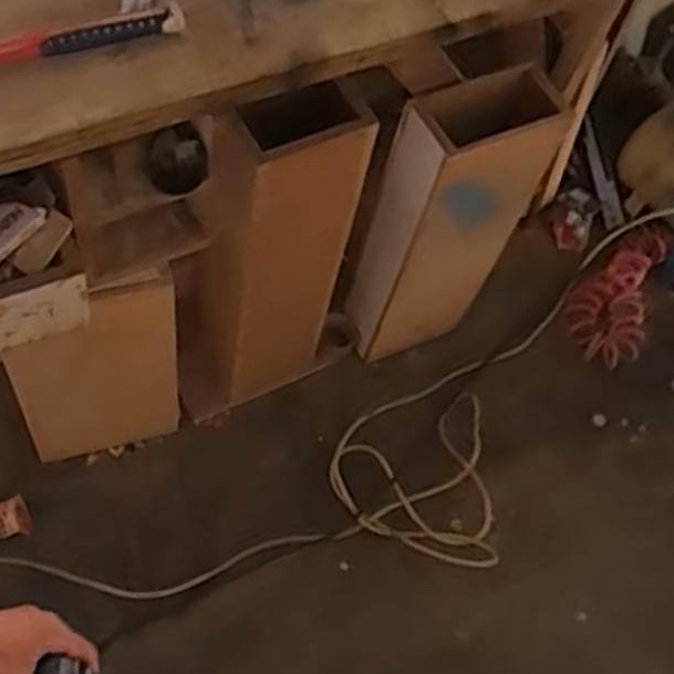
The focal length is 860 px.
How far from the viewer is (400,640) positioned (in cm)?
141.1

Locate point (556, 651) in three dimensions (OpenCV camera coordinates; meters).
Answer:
(0.349, 0.511, 1.441)

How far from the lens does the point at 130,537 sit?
1437 mm

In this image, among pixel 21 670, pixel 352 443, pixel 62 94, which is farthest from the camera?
pixel 352 443

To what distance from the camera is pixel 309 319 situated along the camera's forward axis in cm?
143.6

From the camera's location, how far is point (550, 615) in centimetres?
147.4

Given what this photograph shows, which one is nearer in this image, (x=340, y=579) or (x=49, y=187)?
(x=49, y=187)

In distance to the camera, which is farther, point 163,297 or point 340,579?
point 340,579

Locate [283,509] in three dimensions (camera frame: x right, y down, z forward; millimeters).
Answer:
(-96, 298, 1473)

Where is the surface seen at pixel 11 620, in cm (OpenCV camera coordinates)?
(-22.6, 19.7, 57.0)

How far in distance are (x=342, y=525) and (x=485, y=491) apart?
0.809 ft

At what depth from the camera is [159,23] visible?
88.7 centimetres

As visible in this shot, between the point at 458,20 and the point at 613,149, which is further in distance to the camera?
the point at 613,149

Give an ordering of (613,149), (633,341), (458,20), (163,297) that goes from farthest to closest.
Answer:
1. (613,149)
2. (633,341)
3. (163,297)
4. (458,20)

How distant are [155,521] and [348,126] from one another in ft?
2.532

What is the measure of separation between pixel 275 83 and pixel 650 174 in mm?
1104

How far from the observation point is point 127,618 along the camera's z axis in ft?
4.496

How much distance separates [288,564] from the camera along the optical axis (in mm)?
1433

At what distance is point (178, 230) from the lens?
1.104 m

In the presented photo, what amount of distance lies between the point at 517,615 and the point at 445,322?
52.8 centimetres

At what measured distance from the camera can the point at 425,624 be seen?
1.430 metres

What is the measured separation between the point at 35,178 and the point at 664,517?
4.082 ft

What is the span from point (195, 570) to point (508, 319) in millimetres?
789
